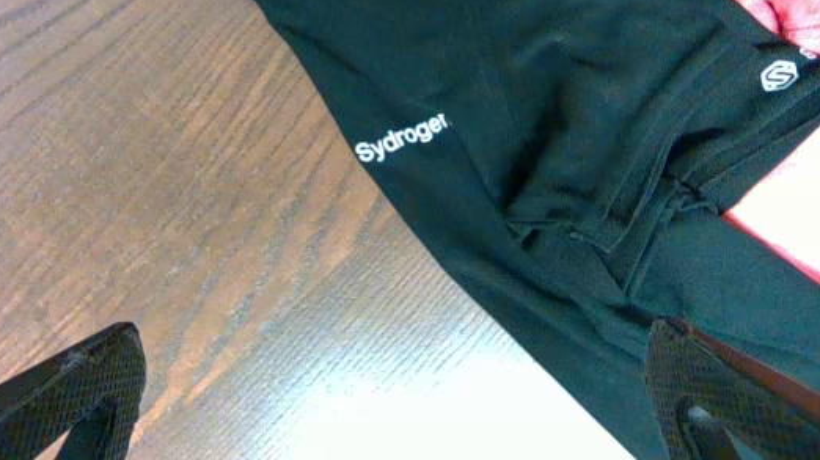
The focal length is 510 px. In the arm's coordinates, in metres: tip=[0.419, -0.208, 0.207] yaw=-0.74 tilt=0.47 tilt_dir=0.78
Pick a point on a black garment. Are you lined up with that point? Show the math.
Black garment: pixel (536, 62)
Going straight down, the gripper lands at: (381, 248)
Offset right in the picture ≈ 0.089 m
Offset up in the picture ≈ 0.111 m
Picture right, in the arm's axes = (cos(yaw), sin(yaw)) = (cos(-0.74), sin(-0.74)) = (0.738, -0.674)
Picture up, in the arm's axes = (-sin(yaw), cos(yaw)) = (0.674, 0.738)
Move = offset right · picture right + offset up · picture up = 0.089 · (0.738, -0.674) + 0.111 · (0.674, 0.738) = (0.140, 0.022) m
Goal = tip + move = (0.419, -0.208) + (0.140, 0.022) = (0.559, -0.186) m
Distance to move = √(0.140² + 0.022²) = 0.142 m
Lined up (within 0.02 m)? 0.142 ≥ 0.02, so no
